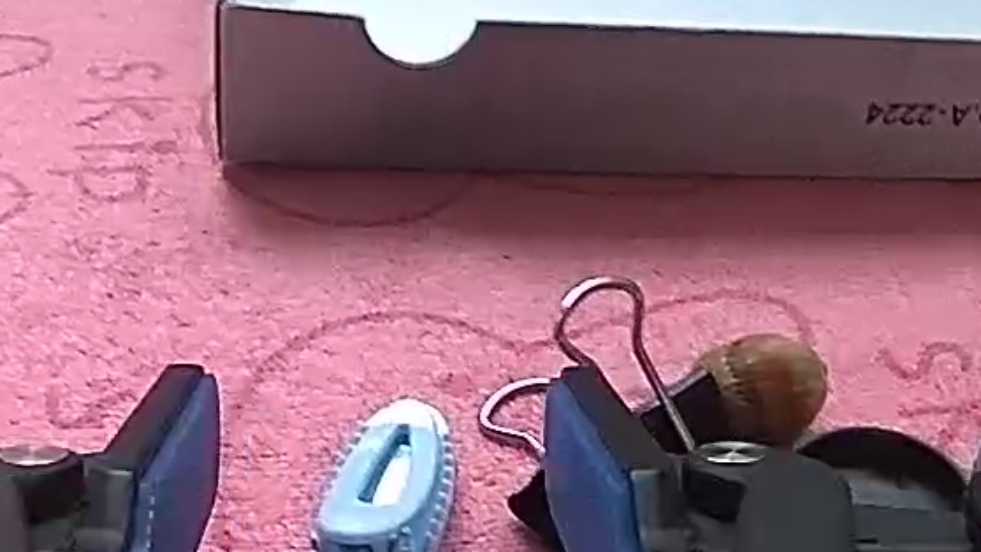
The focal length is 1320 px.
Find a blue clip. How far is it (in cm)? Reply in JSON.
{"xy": [384, 530], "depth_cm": 16.1}
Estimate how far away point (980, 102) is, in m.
0.25
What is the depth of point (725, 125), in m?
0.25
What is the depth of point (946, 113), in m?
0.25
